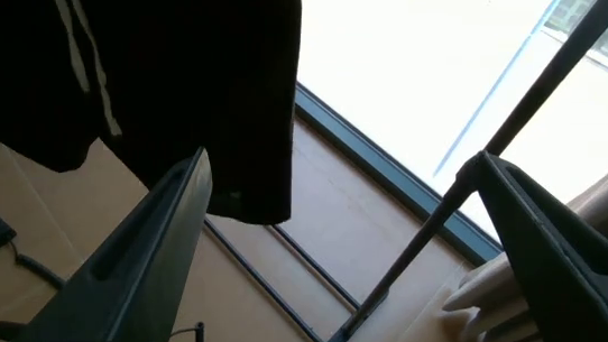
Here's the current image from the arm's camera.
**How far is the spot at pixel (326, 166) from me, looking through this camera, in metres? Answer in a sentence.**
The distance from the camera to the spot at pixel (326, 166) is 1.383 metres.

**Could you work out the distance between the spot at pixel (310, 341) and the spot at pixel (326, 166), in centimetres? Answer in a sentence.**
The actual distance between the spot at pixel (310, 341) and the spot at pixel (326, 166) is close to 62.5 centimetres.

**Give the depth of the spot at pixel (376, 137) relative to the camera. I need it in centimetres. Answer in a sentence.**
Relative to the camera, the spot at pixel (376, 137) sits at a depth of 143.3 centimetres.

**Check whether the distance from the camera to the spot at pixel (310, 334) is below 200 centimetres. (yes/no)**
Yes

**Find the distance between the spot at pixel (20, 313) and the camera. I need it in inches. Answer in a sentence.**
Looking through the camera, the spot at pixel (20, 313) is about 38.7 inches away.

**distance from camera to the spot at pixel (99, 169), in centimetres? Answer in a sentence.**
The spot at pixel (99, 169) has a depth from the camera of 126.6 centimetres.

